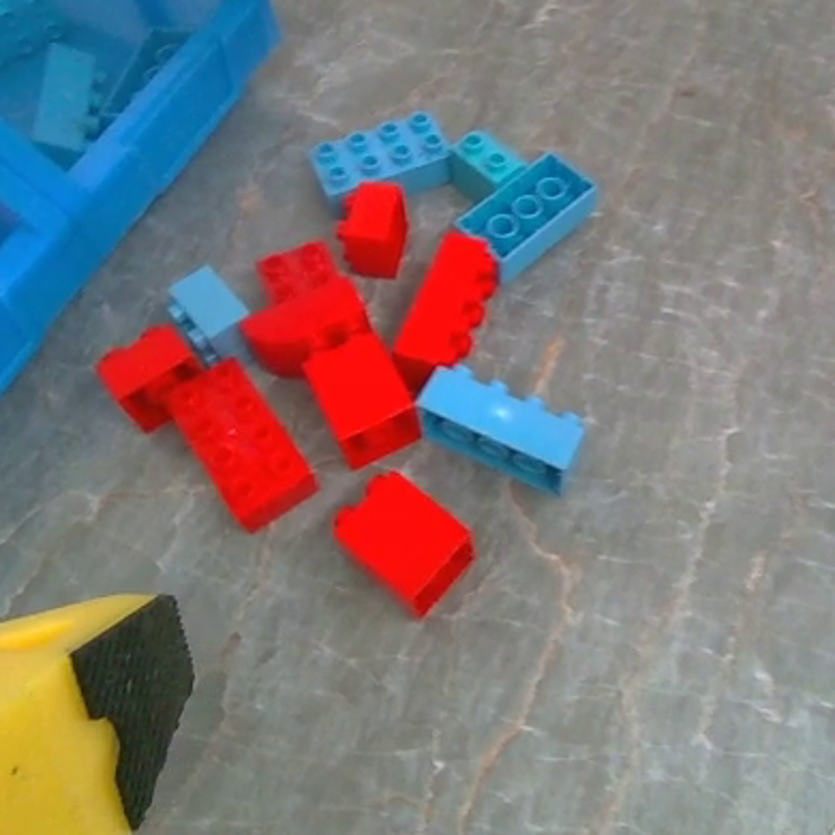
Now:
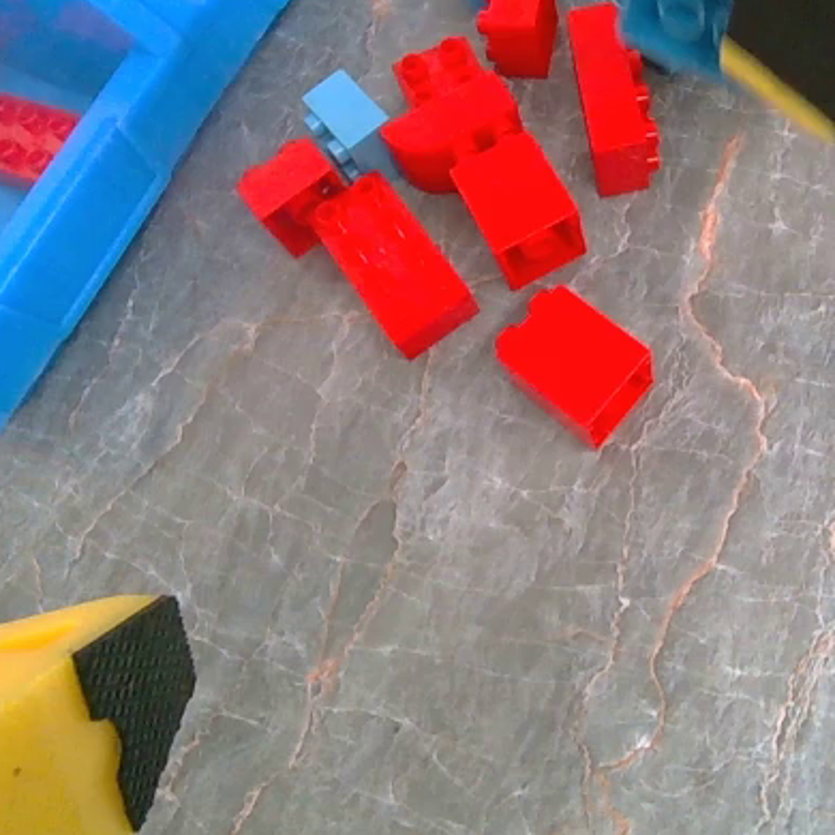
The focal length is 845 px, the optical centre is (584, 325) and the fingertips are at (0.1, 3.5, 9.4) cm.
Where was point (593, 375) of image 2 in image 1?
[420, 551]
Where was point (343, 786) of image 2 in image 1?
out of view
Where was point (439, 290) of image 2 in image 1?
[284, 469]
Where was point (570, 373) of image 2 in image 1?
[399, 551]
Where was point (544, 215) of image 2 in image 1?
[386, 407]
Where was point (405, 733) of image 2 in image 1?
out of view
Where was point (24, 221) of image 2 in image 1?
out of view
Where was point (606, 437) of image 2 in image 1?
[430, 608]
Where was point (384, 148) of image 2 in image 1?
[242, 338]
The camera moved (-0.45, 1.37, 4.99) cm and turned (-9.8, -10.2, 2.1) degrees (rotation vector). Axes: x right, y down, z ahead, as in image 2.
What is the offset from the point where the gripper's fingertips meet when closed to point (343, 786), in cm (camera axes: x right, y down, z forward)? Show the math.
In image 1: out of view, so can't triangulate
Estimated depth ≈ 25.2 cm
Right of the camera ≈ -7.3 cm
Down from the camera ≈ 13.9 cm
Offset = (right, down, depth) - fingertips = (-7.3, 13.9, 25.2) - (0.1, 3.5, 9.4) = (-7.4, 10.4, 15.8) cm
If I closed now, would that point be between the fingertips? no
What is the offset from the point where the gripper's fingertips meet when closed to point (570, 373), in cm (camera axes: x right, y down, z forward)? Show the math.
In image 1: (399, 551)
Lens distortion: small
Corrected for the turn = (399, 551) rotated by (9.8, 10.2, -2.1) degrees = (561, 402)
Shift in y = 402 - 373 = 29 px
Pixels from centre = 402 - 325 = 77 px
Depth = (focal length · move down - pixels from centre · move ahead) / shift = (845 · 1.37 - 77 · 4.99) / 29 = (1157.65 - 384.23) / 29 = 773.42 / 29 = 26.7 cm
Right of the camera = (x - centre x) · depth / focal length = (570 - 584) · 26.7 / 845 = -0.4 cm
Down from the camera = (y - centre y) · depth / focal length = (373 - 325) · 26.7 / 845 = 1.5 cm
Offset = (right, down, depth) - fingertips = (-0.4, 1.5, 26.7) - (0.1, 3.5, 9.4) = (-0.5, -2.0, 17.3) cm
If I closed now, would that point be between the fingertips? no
